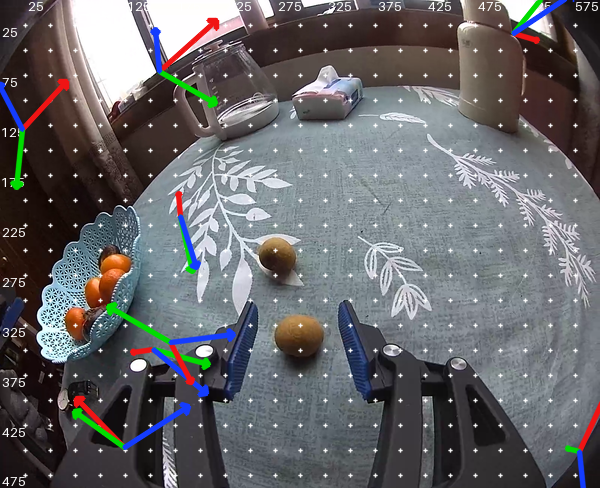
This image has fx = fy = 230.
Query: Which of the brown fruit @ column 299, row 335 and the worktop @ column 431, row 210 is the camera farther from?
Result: worktop
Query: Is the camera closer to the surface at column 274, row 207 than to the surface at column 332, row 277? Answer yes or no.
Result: no
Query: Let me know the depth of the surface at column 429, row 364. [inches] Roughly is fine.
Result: 3
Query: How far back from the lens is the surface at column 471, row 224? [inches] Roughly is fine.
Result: 6
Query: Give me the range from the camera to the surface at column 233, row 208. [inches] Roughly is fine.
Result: 10
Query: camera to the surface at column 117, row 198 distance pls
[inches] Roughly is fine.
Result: 32
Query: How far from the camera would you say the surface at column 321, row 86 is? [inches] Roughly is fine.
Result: 13
